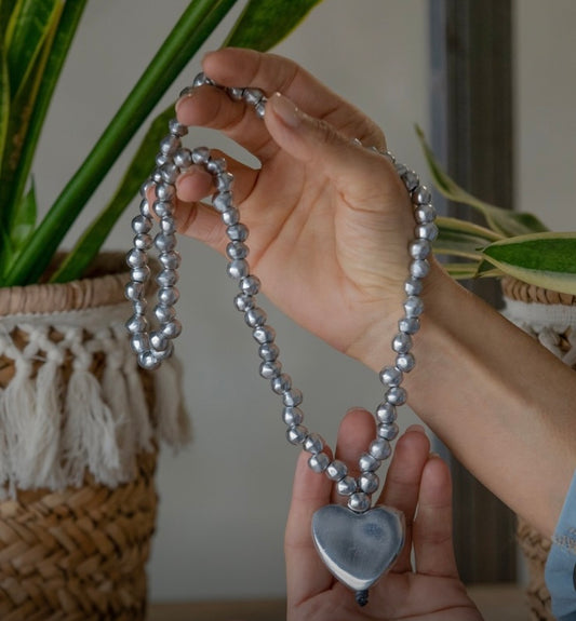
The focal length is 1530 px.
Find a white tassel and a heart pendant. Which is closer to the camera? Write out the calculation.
White tassel: pixel (119, 406), depth ≈ 80.4 cm
Heart pendant: pixel (358, 542), depth ≈ 72.0 cm
Comparison: 72.0 < 80.4
Closer to the camera: heart pendant
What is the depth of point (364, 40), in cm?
105.1
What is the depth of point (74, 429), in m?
0.790
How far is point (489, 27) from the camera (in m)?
1.057
